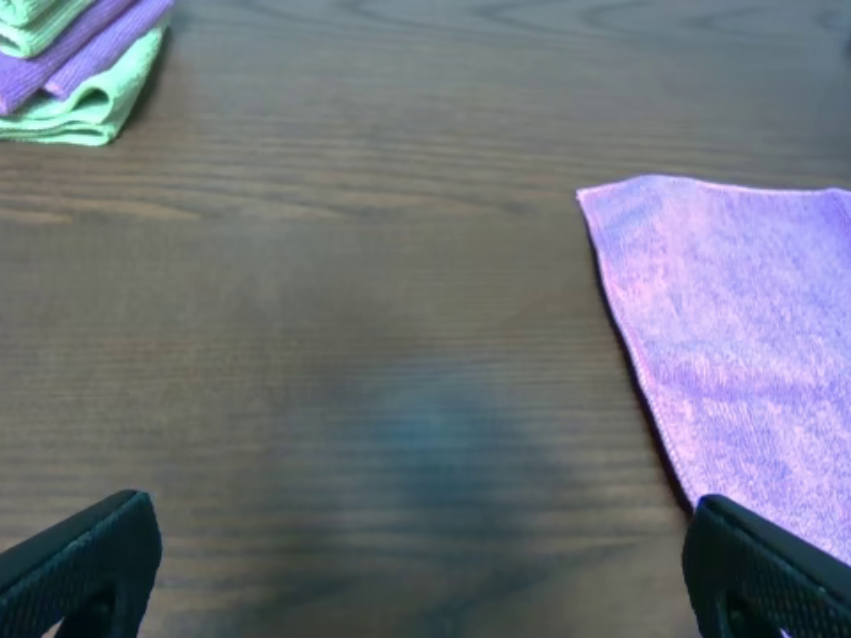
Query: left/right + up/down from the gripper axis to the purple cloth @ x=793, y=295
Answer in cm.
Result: The sideways and vertical offset from the gripper's axis to the purple cloth @ x=793, y=295 is 20 centimeters right and 5 centimeters down.
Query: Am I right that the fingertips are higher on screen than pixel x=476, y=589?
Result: Yes.
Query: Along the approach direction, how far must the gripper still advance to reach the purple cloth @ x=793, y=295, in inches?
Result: Along where the gripper points, the separation between its tips and the purple cloth @ x=793, y=295 is 8 inches.
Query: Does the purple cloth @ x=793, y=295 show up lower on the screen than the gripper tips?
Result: No.
